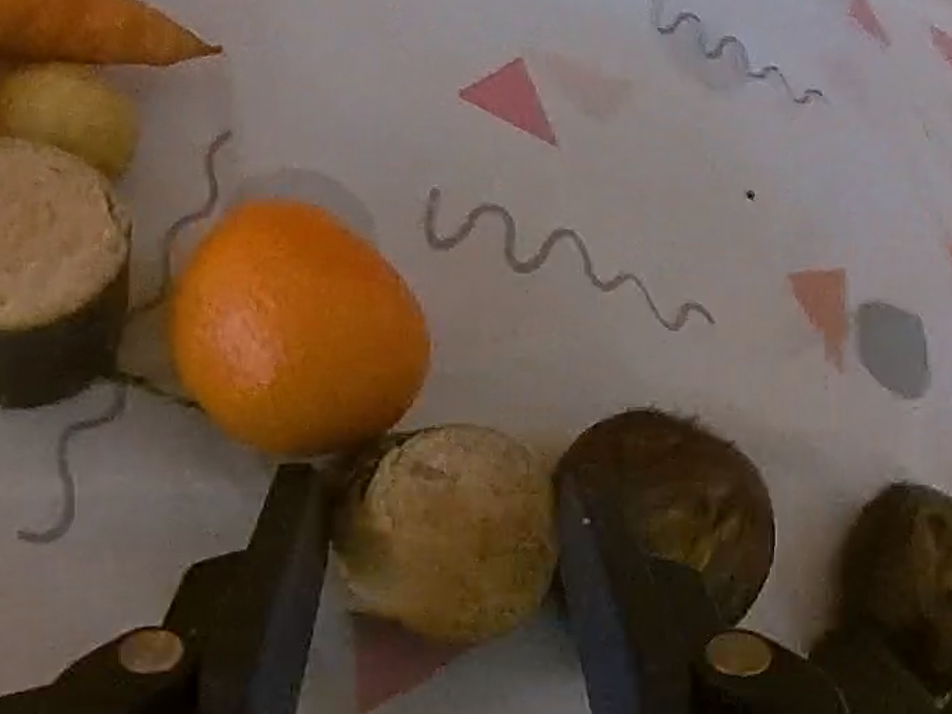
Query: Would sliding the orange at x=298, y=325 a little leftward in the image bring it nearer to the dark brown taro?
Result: no
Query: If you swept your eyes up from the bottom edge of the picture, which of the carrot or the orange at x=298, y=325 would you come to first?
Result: the orange
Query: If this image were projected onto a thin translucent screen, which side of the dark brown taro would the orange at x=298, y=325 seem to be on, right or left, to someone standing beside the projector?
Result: left
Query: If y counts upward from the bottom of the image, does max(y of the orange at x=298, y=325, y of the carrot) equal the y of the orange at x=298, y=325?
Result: no
